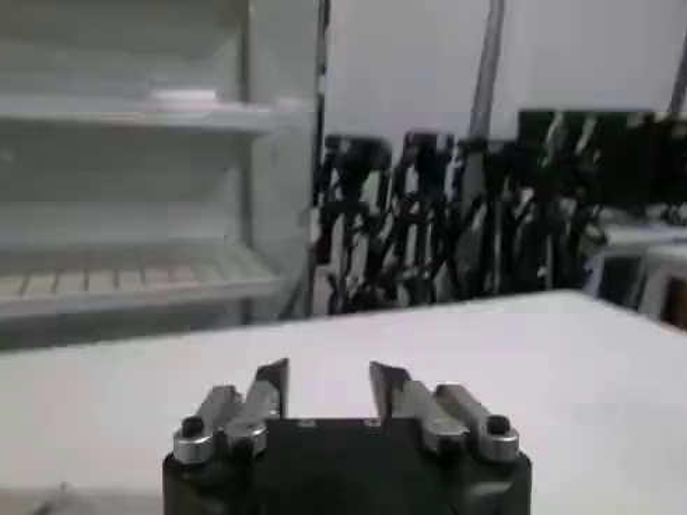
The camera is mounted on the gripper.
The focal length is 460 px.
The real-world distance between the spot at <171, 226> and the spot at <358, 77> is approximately 0.87 m.
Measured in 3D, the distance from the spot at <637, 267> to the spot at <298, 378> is 2.19 m.
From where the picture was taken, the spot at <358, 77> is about 1.66 m away.
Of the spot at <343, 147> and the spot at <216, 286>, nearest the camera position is the spot at <216, 286>.
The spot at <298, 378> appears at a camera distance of 0.52 m.
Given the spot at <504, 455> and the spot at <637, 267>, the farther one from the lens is the spot at <637, 267>.
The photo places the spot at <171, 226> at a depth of 1.26 m.
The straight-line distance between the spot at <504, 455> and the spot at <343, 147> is 1.17 m.
